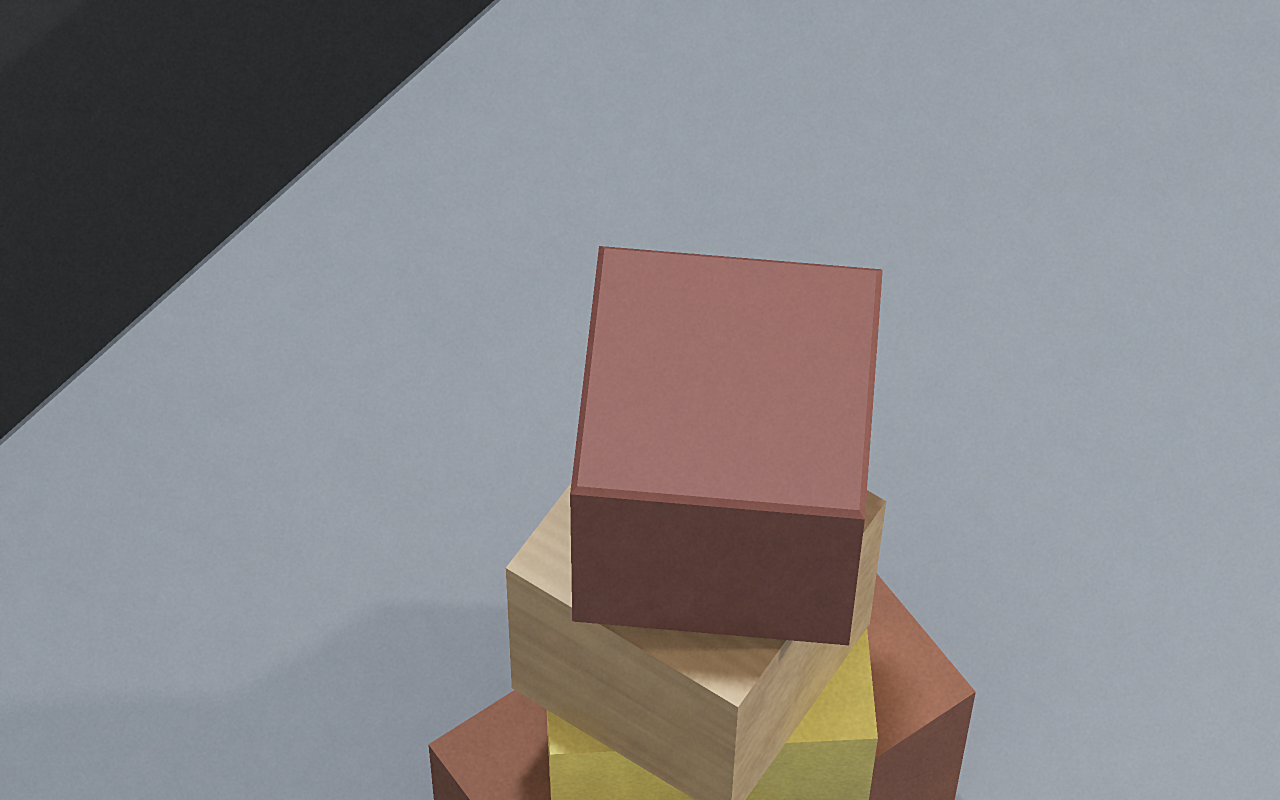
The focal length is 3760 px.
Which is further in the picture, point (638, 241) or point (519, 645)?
point (638, 241)

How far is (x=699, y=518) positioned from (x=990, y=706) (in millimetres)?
167

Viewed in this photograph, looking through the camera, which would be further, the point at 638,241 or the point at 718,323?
the point at 638,241

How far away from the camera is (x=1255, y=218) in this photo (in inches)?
29.10

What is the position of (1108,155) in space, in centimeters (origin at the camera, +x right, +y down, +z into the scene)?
(9.3, -4.8, 74.6)

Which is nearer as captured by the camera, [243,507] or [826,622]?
[826,622]

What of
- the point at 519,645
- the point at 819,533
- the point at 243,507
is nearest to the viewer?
the point at 819,533

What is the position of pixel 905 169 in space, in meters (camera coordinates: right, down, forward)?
(0.052, -0.046, 0.744)

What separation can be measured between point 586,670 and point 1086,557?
150 millimetres

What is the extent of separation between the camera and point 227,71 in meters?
0.93

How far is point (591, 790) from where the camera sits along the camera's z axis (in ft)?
2.01

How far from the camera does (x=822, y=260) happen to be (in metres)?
0.73

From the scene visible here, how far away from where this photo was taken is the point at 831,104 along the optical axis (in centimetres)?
75.2

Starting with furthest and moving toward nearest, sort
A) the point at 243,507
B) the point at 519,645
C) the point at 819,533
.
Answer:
1. the point at 243,507
2. the point at 519,645
3. the point at 819,533

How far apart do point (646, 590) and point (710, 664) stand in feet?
0.06

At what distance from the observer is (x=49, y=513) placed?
0.70 m

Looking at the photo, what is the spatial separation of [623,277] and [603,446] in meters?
0.03

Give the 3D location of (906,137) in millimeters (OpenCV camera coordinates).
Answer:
(53, -52, 748)

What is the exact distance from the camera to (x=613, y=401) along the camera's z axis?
537mm

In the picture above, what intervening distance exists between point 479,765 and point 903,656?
0.07 metres

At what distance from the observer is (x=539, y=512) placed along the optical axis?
705mm

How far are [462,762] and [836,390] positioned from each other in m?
0.12

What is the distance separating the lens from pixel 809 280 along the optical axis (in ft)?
1.80
